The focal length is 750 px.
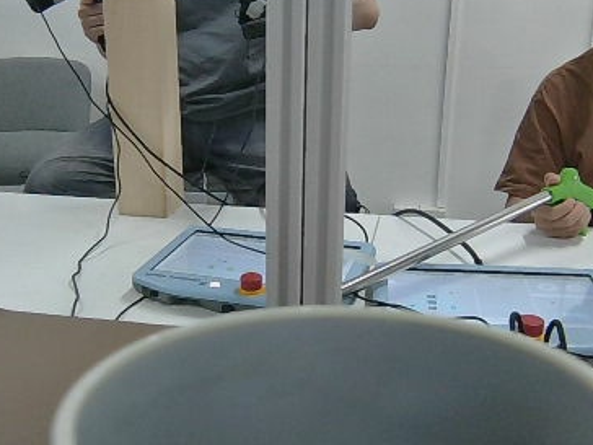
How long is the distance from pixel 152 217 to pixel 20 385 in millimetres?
741

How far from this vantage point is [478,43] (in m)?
2.404

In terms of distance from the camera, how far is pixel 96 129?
1.583m

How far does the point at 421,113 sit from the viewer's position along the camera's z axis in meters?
2.491

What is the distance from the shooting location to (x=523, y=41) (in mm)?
2388

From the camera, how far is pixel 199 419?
5.57 inches

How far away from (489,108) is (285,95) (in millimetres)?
2001

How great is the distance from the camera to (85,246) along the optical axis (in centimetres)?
119.2

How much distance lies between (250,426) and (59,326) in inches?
23.23

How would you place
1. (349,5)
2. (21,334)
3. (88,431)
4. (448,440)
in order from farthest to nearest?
(21,334) > (349,5) > (448,440) > (88,431)

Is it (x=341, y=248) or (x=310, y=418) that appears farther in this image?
(x=341, y=248)

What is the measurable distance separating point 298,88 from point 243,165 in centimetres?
98.8

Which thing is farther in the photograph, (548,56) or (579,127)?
(548,56)

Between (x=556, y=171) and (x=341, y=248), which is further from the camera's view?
(x=556, y=171)

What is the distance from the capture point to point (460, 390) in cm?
14.1

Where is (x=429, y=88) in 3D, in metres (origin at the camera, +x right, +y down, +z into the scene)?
(0.428, -0.432, 2.463)

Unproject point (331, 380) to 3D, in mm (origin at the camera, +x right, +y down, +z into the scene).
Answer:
(7, 31, 148)

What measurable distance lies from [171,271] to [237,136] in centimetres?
63.9

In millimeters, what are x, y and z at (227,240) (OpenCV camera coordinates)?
(-105, 27, 1132)

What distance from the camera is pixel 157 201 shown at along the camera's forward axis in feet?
4.313

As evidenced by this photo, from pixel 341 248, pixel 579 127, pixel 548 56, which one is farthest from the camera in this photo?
pixel 548 56

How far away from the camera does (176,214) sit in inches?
52.78

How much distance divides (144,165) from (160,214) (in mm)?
91
